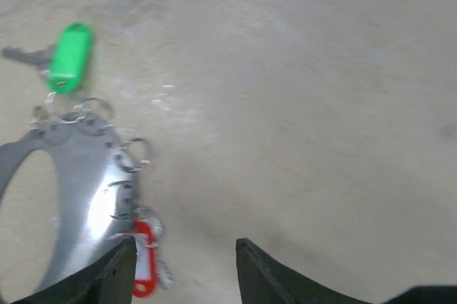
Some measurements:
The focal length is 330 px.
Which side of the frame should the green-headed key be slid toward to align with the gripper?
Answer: right
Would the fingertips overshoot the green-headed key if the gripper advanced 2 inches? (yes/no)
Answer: No
